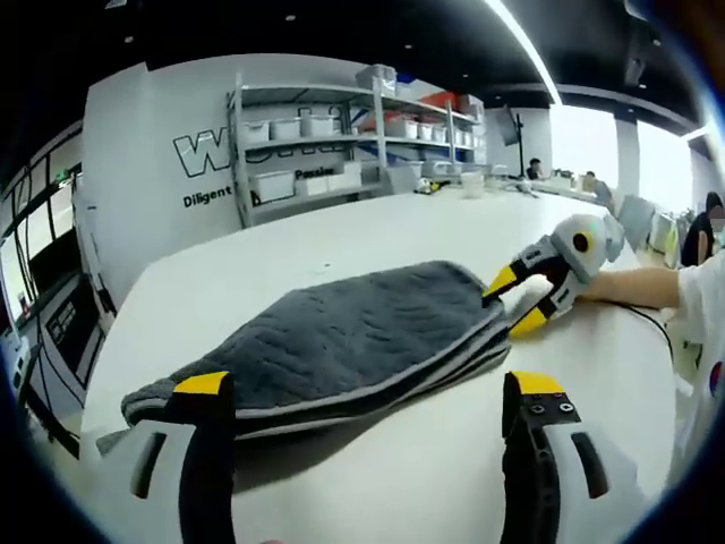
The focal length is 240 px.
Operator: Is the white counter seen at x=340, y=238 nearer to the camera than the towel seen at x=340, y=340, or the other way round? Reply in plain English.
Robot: Comparing the towel seen at x=340, y=340 with the white counter seen at x=340, y=238, the nearer to the camera is the towel.
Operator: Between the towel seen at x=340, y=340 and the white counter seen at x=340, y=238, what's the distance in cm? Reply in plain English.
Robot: A straight line from the towel seen at x=340, y=340 to the white counter seen at x=340, y=238 would be 43.8 centimeters long.
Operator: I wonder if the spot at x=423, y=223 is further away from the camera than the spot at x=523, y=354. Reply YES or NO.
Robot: YES
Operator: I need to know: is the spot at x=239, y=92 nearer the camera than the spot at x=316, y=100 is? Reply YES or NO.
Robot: YES
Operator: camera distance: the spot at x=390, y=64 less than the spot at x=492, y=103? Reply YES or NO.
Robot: YES
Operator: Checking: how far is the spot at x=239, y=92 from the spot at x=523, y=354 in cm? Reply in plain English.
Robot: The spot at x=239, y=92 and the spot at x=523, y=354 are 223.2 centimeters apart.
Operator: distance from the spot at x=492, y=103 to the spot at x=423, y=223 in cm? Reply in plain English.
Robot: The vector from the spot at x=492, y=103 to the spot at x=423, y=223 has a length of 609.9 centimeters.
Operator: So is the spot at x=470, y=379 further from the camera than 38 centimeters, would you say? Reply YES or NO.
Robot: NO
